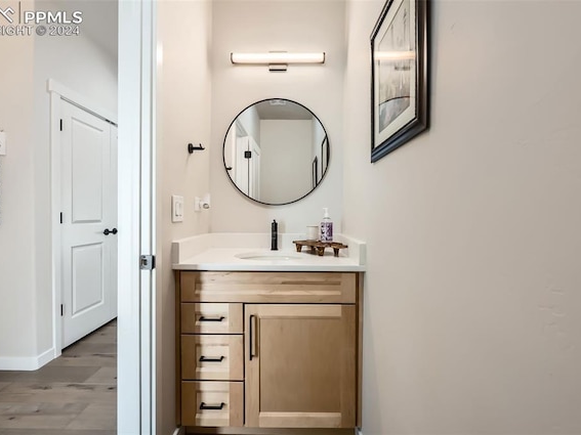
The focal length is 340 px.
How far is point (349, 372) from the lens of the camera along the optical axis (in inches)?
61.8

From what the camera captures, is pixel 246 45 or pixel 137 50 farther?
pixel 246 45

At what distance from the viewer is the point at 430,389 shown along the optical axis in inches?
32.8

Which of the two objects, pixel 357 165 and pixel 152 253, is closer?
pixel 152 253

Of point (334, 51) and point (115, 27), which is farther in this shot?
point (115, 27)

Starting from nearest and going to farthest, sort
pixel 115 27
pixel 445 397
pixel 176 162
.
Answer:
pixel 445 397 < pixel 176 162 < pixel 115 27

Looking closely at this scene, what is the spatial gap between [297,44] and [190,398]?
2.15m

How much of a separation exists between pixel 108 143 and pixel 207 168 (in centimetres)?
165

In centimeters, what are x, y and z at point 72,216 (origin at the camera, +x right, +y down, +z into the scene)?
(-176, -1, 268)

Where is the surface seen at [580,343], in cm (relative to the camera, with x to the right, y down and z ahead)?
(35, 15, 42)

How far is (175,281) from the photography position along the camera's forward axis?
5.06ft

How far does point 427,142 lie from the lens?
858 mm

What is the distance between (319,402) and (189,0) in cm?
205

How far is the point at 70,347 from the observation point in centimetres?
264

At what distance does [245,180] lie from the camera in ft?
7.38

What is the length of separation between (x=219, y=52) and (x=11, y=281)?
2.09 metres

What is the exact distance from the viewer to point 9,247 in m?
2.25

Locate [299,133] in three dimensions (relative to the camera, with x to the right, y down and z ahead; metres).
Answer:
(0.06, -0.56, 2.25)

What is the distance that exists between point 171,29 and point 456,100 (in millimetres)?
1249

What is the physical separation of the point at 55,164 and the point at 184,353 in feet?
6.07

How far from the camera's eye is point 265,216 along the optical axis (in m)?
2.27

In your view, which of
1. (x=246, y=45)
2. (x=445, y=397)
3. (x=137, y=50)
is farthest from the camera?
(x=246, y=45)

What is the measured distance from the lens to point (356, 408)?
61.9 inches
